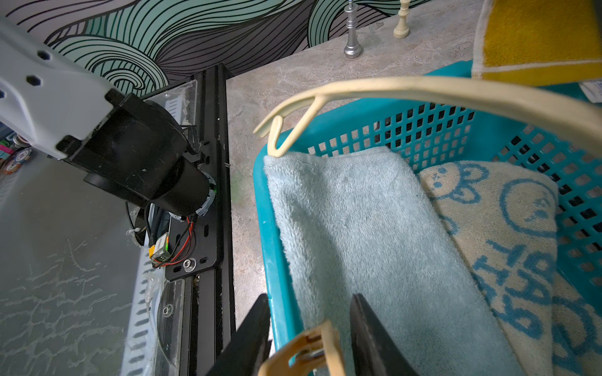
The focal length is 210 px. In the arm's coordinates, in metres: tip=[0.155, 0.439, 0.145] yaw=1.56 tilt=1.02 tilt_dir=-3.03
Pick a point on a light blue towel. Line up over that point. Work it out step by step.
Light blue towel: at (364, 237)
Going straight down, the gripper lands at: (319, 311)
Gap right in the image ≈ 0.032 m
Gap up in the image ≈ 0.047 m
Image right, in the arm's axes = (cos(yaw), sin(yaw)) = (cos(1.56), sin(1.56)) = (0.011, 1.000)
Image up, in the arm's axes = (-sin(yaw), cos(yaw)) = (-1.000, 0.011)
Move = gap right · image right + gap up · image up = 0.032 · (0.011, 1.000) + 0.047 · (-1.000, 0.011) = (-0.047, 0.033) m
Target = tip + move = (0.155, 0.439) + (-0.047, 0.033) = (0.108, 0.472) m
Length of the move = √((-0.047)² + 0.033²) = 0.057 m
Lined up before the move (within 0.02 m)? 0.057 ≥ 0.02, so no
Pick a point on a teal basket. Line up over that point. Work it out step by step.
Teal basket: at (435, 133)
Going straight down, the gripper lands at: (319, 311)
Gap right in the image ≈ 0.117 m
Gap up in the image ≈ 0.151 m
Image right, in the arm's axes = (cos(yaw), sin(yaw)) = (cos(1.56), sin(1.56)) = (0.011, 1.000)
Image up, in the arm's axes = (-sin(yaw), cos(yaw)) = (-1.000, 0.011)
Move = gap right · image right + gap up · image up = 0.117 · (0.011, 1.000) + 0.151 · (-1.000, 0.011) = (-0.150, 0.119) m
Target = tip + move = (0.155, 0.439) + (-0.150, 0.119) = (0.005, 0.558) m
Length of the move = √((-0.150)² + 0.119²) = 0.191 m
Lined up before the move (within 0.02 m)? 0.191 ≥ 0.02, so no
